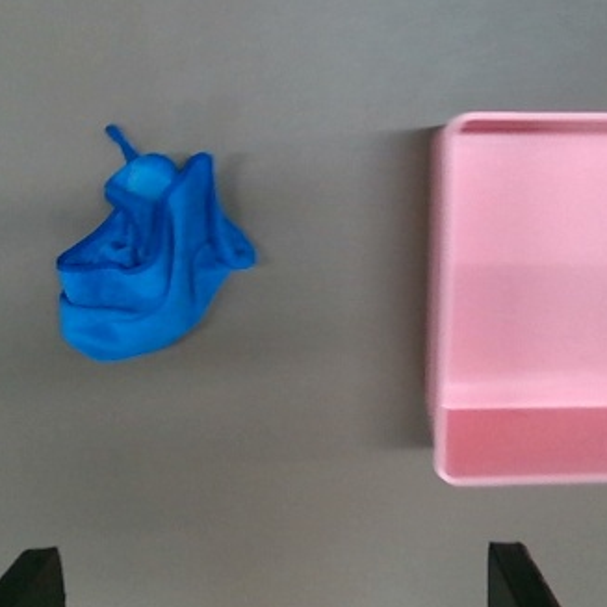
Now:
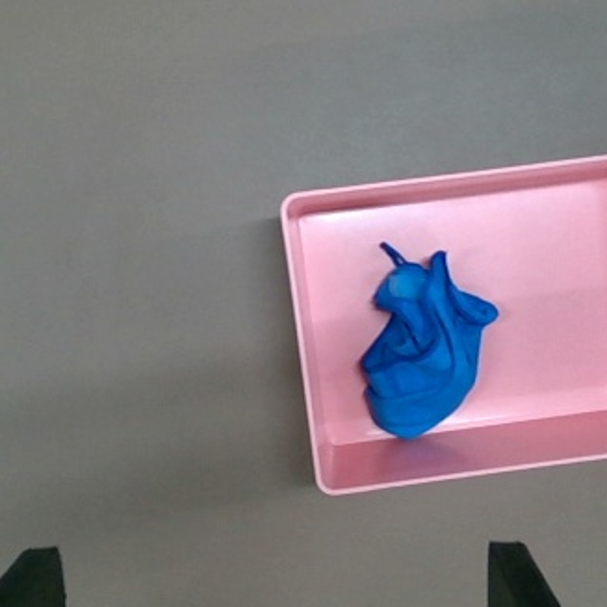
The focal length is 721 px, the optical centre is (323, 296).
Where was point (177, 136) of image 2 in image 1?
[299, 8]
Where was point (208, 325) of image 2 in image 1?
[308, 254]
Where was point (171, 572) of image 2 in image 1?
[228, 527]
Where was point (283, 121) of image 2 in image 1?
[438, 6]
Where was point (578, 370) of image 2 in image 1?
out of view
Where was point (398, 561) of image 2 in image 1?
[485, 541]
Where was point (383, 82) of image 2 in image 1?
out of view
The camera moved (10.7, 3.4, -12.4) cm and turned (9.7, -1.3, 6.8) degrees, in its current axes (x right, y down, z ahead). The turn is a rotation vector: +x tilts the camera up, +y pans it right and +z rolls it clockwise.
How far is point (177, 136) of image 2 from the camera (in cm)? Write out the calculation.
In image 1: (299, 8)
Lens distortion: small
Without the rotation = (299, 8) rotated by (-9.7, 1.3, -6.8) degrees = (291, 145)
Parallax in x = 291 − 177 = 114 px
Pixels from centre = 291 − 323 = -32 px
Depth = (focal length × move right − pixels from centre × move ahead) ÷ parallax = (721 × 10.7 − (-32) × (-12.4)) ÷ 114 = (7714.7 − 396.8) ÷ 114 = 7317.9 ÷ 114 = 64.2 cm
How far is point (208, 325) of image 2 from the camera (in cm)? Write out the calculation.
In image 1: (308, 254)
Lens distortion: small
Without the rotation = (308, 254) rotated by (-9.7, 1.3, -6.8) degrees = (327, 377)
Parallax in x = 327 − 208 = 119 px
Pixels from centre = 327 − 323 = 4 px
Depth = (focal length × move right − pixels from centre × move ahead) ÷ parallax = (721 × 10.7 − 4 × (-12.4)) ÷ 119 = (7714.7 − (-49.6)) ÷ 119 = 7764.3 ÷ 119 = 65.2 cm
